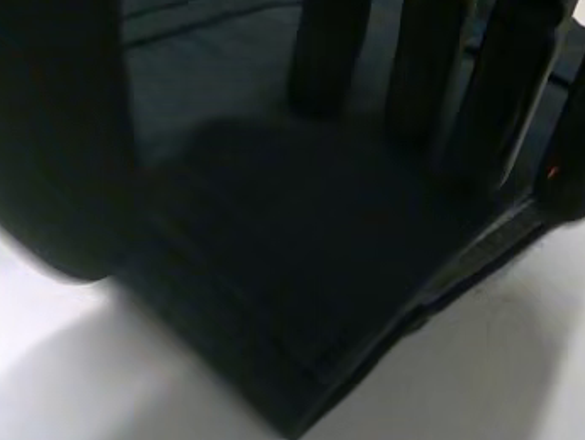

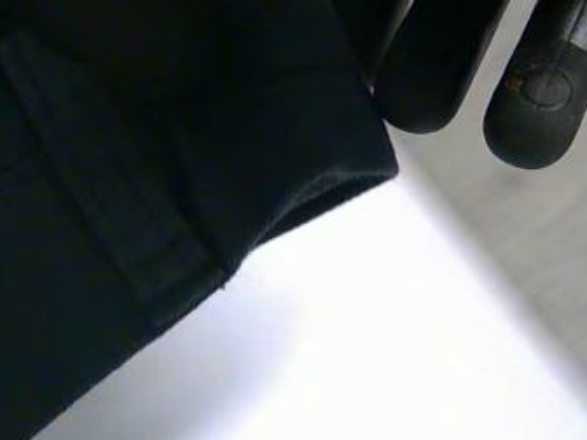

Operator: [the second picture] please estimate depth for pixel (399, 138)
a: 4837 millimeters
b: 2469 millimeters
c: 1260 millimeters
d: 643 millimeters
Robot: d
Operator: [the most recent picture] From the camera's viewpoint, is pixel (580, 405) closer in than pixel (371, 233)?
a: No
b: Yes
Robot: a
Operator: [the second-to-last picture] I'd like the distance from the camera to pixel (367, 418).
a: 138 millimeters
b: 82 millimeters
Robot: a
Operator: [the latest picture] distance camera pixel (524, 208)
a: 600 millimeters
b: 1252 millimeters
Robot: a
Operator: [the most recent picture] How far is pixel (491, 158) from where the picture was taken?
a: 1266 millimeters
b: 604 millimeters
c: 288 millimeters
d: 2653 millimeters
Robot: b
